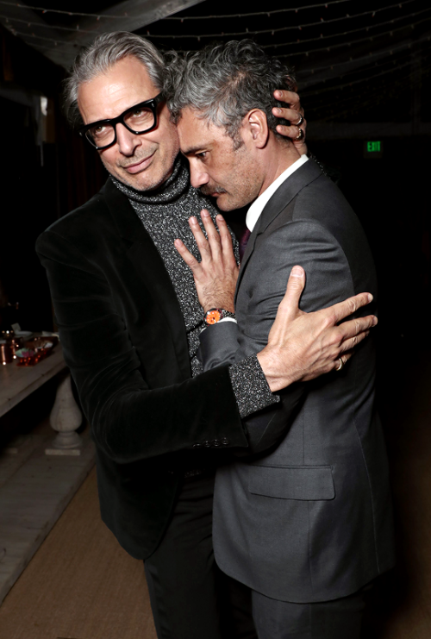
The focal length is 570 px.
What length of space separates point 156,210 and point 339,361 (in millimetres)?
711

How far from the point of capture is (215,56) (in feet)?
4.38

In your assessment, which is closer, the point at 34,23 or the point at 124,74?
the point at 124,74

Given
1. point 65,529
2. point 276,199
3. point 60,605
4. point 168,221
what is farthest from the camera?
point 65,529

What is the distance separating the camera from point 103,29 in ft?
13.2

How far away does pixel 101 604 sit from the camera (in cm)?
255

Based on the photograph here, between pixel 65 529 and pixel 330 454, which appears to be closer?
pixel 330 454

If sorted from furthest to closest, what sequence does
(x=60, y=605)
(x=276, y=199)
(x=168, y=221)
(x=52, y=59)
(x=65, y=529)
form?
(x=52, y=59) > (x=65, y=529) > (x=60, y=605) > (x=168, y=221) > (x=276, y=199)

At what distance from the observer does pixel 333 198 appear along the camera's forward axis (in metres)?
1.25

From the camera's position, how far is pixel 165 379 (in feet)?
4.90

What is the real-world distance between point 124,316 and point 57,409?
2822 mm

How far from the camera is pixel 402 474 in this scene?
12.1ft

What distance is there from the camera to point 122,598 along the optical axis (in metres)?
2.60

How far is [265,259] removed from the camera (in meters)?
1.19

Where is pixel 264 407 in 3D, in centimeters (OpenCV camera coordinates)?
(10, 18, 118)

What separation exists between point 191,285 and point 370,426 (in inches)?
24.0

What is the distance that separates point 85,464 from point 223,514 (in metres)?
2.58

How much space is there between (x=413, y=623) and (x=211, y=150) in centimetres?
215

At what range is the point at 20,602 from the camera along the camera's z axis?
2.58m

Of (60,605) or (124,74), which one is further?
(60,605)

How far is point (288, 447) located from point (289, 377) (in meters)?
0.22

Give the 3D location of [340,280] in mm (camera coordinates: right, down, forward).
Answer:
(256, -80, 1180)

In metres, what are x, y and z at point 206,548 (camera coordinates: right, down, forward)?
(-0.03, 0.67, 1.68)
